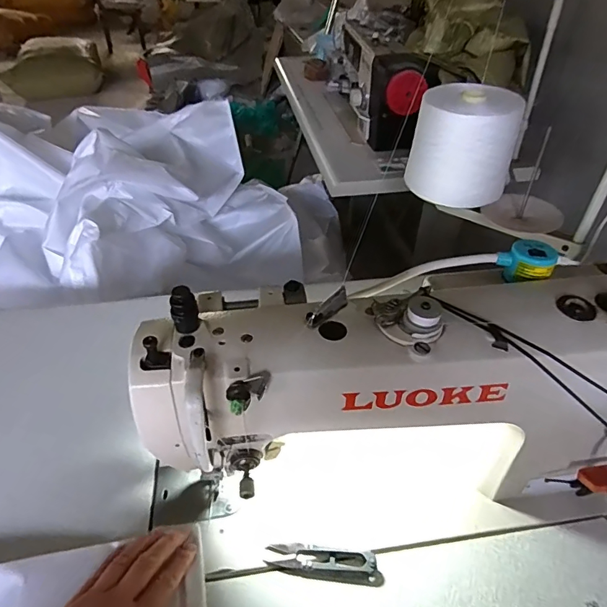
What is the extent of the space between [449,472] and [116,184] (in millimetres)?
863

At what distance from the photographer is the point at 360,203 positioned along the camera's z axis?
2.180 meters

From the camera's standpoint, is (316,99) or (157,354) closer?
(157,354)

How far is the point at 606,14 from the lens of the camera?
955 millimetres

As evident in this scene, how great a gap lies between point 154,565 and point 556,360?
370 mm

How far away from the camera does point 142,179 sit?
1.001 m

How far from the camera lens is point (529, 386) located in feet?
1.125

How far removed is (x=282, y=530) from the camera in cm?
43.3

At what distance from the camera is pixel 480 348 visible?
32.6 cm

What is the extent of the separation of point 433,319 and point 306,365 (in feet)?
0.331

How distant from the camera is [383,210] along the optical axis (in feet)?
7.209

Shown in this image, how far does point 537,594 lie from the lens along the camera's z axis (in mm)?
397

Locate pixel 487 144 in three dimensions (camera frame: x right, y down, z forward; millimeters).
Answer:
(280, -243, 668)

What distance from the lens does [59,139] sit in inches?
57.95

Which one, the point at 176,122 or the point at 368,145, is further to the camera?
the point at 176,122

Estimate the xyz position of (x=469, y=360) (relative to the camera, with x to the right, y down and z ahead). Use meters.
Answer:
(0.122, 0.042, 0.322)

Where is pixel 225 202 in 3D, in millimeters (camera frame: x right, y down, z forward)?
(-239, -307, 1340)

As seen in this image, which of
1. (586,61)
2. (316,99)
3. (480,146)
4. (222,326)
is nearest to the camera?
(222,326)

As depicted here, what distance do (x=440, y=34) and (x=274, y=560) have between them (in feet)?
3.895

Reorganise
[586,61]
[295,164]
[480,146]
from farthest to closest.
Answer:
[295,164] → [586,61] → [480,146]

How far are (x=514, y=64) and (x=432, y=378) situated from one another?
102.3cm

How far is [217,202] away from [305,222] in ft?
1.078

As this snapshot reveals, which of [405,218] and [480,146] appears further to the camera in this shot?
[405,218]
